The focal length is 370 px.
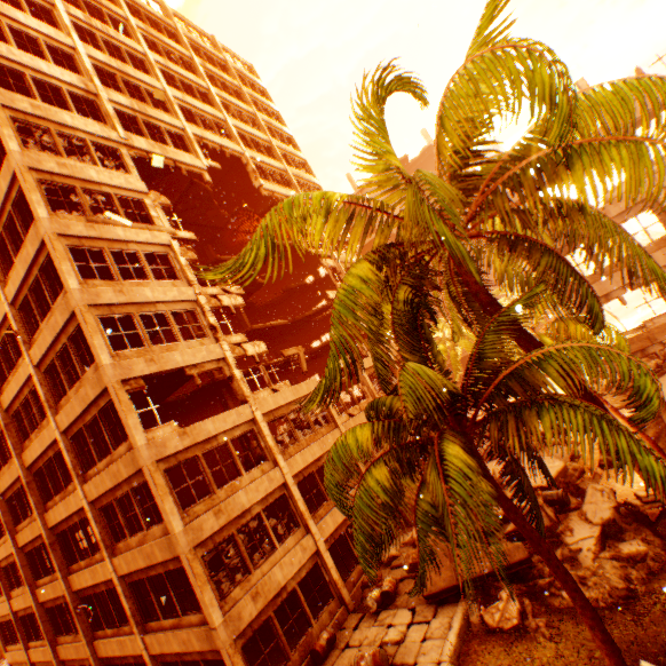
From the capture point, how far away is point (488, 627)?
33.3 ft

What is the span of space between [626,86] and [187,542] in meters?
14.7

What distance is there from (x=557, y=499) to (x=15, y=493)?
84.9 ft

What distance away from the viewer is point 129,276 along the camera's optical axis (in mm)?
18652

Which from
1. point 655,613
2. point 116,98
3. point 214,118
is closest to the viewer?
point 655,613

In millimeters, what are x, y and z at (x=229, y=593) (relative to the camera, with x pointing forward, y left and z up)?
(11771, 3397, -8542)

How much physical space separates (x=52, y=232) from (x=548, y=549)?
55.5 feet

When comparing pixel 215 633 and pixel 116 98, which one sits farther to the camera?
pixel 116 98

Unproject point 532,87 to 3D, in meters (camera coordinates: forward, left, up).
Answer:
(3.62, -1.94, 2.38)

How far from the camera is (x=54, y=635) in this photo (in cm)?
1862

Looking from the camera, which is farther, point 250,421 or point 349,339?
point 250,421

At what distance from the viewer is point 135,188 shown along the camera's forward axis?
17.6m

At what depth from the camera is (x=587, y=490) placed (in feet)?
42.9

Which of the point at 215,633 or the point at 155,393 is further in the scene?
the point at 155,393

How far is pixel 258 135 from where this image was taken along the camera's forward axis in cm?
3087

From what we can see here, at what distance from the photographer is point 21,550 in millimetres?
19353

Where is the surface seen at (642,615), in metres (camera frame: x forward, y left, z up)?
(9.28, -8.15, -7.44)

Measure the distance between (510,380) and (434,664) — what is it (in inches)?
401

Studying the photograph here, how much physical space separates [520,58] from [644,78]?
9.18ft

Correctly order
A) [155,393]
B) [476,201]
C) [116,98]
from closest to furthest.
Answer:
[476,201] → [155,393] → [116,98]

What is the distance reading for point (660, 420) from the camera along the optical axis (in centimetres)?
1557

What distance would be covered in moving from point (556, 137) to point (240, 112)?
33285 mm

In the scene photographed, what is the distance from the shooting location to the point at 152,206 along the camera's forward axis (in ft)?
59.1
